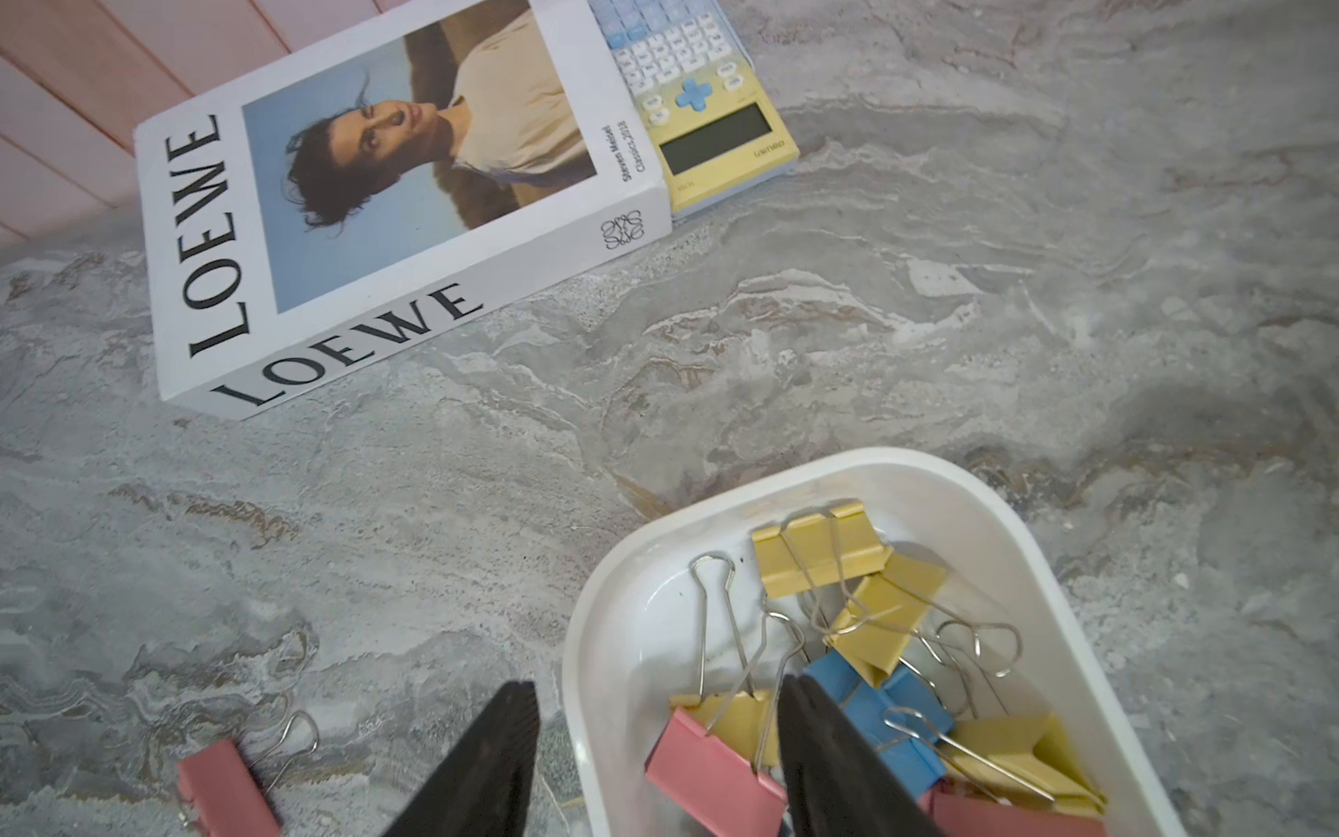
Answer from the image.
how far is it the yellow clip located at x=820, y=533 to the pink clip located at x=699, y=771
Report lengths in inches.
3.9 inches.
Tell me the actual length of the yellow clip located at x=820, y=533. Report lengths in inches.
1.9 inches.
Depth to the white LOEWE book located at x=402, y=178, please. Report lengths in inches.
9.5 inches.
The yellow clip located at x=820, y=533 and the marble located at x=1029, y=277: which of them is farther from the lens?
The marble.
